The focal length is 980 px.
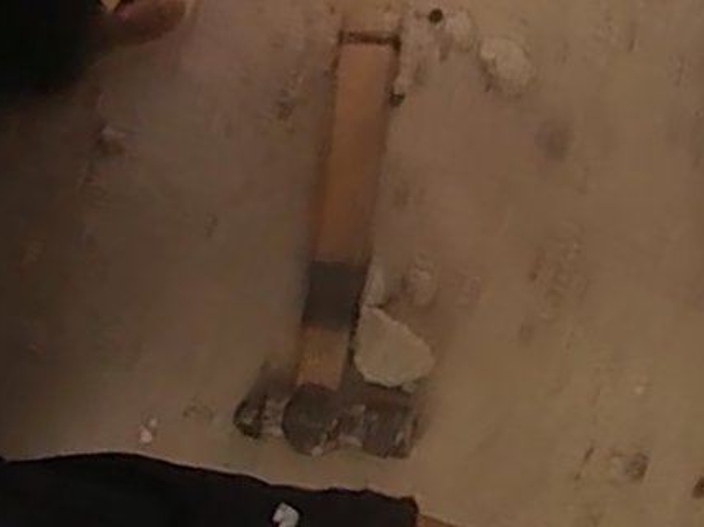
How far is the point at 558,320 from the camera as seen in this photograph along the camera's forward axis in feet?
2.11

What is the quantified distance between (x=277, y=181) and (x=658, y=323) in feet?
0.88

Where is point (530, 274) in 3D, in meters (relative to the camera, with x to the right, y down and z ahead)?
(0.118, 0.007, 0.650)

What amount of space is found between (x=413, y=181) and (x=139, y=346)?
0.21 metres

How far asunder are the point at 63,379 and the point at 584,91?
1.309 ft

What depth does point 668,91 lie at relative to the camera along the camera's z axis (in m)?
0.67

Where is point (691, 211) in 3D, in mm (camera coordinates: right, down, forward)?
(228, -35, 656)

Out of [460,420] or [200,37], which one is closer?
[460,420]

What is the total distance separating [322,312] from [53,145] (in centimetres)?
21.8

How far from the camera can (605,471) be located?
615 millimetres

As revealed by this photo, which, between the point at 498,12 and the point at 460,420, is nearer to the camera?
the point at 460,420

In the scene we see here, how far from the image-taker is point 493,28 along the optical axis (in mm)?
687

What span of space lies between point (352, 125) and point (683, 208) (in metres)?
0.23

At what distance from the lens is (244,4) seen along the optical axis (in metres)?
0.69

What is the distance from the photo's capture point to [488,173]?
2.191ft

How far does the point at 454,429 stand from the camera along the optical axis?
619 millimetres

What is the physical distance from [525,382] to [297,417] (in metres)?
0.15

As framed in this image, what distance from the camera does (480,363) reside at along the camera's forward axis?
0.63 metres

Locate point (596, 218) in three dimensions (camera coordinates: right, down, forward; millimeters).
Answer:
(165, -31, 659)

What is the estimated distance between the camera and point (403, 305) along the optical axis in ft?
2.09
